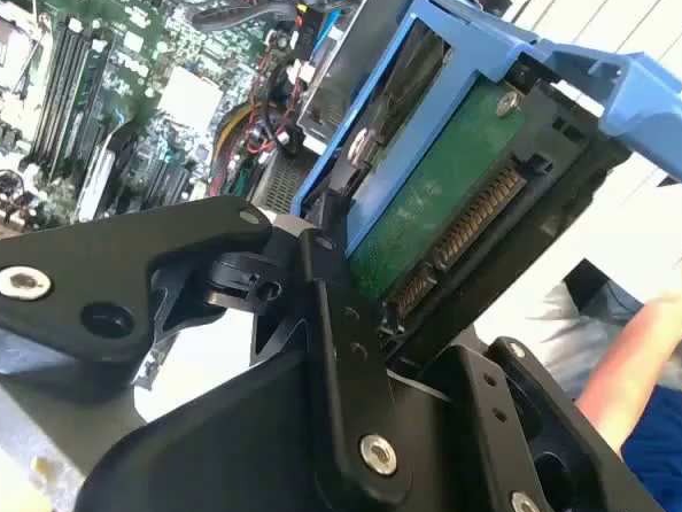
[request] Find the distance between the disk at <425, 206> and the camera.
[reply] approximately 11.3 centimeters
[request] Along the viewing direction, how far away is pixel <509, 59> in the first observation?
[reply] approximately 9.9 centimeters
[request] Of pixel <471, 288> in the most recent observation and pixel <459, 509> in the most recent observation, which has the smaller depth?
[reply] pixel <459, 509> in the most recent observation
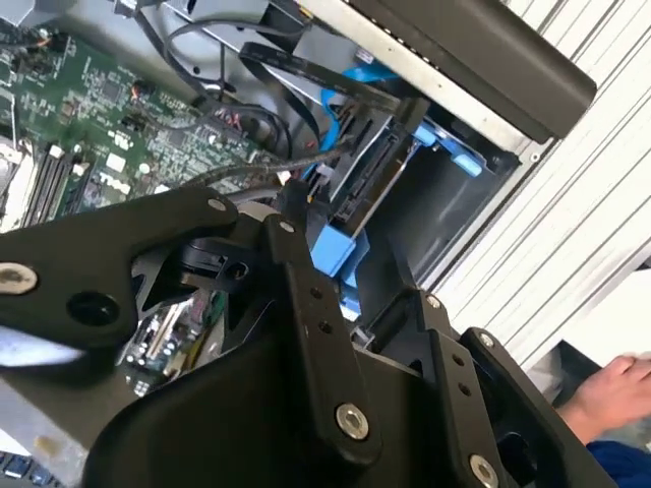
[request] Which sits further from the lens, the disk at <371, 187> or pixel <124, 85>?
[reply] pixel <124, 85>
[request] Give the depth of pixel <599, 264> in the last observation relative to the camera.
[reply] approximately 42.1 centimeters
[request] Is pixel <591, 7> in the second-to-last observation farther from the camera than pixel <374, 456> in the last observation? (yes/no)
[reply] yes
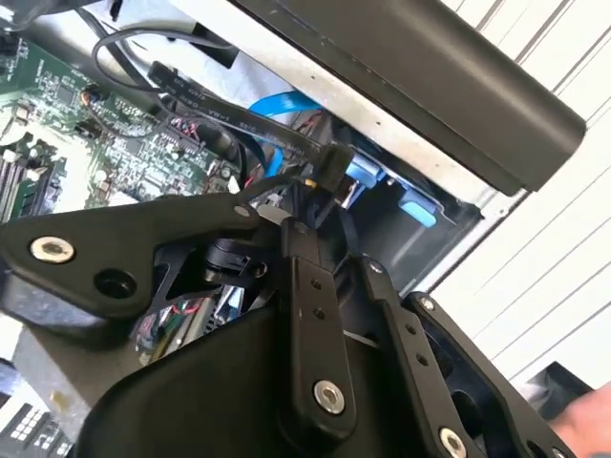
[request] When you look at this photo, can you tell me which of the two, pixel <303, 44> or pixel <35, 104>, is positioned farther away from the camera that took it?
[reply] pixel <35, 104>
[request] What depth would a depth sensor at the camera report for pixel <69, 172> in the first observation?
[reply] approximately 43.3 centimeters
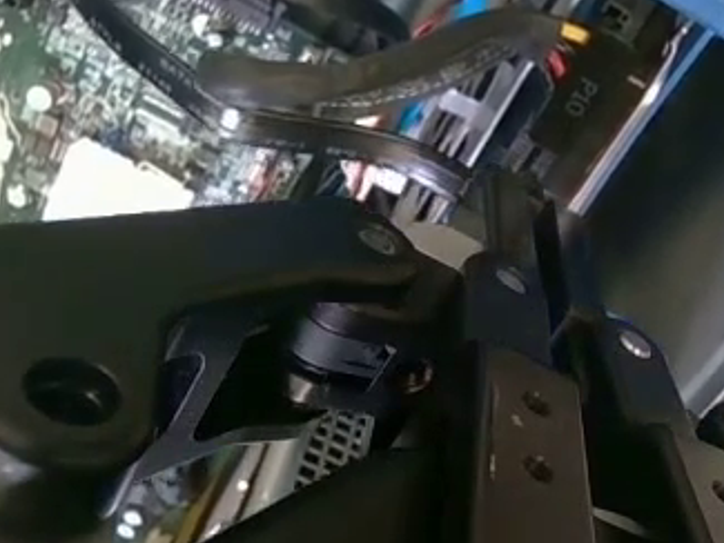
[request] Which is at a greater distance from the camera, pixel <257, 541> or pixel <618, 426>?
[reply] pixel <618, 426>
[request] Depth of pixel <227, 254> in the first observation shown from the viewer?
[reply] approximately 10.2 centimeters
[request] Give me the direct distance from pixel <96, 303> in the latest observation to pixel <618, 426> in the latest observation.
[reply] approximately 6.1 centimeters
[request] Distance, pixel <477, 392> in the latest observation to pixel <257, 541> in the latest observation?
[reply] approximately 2.9 centimeters
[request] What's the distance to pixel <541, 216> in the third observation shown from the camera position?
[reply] approximately 32.5 centimeters
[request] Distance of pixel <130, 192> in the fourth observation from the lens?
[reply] approximately 33.0 centimeters
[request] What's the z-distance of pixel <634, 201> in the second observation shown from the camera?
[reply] approximately 38.9 centimeters
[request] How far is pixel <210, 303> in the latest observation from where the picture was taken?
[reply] approximately 9.2 centimeters
